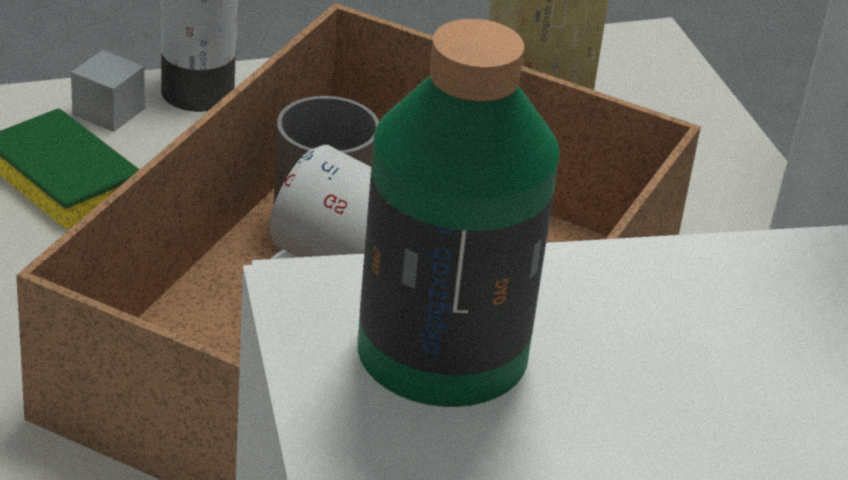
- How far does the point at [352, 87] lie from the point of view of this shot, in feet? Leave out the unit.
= 4.9
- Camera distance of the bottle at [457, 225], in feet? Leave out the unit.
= 2.1
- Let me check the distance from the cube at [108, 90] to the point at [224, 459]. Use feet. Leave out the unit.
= 1.4
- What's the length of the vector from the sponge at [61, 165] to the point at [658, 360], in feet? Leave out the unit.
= 2.7
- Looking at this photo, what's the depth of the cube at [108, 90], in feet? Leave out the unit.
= 4.9
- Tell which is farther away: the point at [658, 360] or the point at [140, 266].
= point at [140, 266]
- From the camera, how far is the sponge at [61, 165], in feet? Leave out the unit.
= 4.7
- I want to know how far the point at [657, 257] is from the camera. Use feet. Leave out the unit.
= 2.5
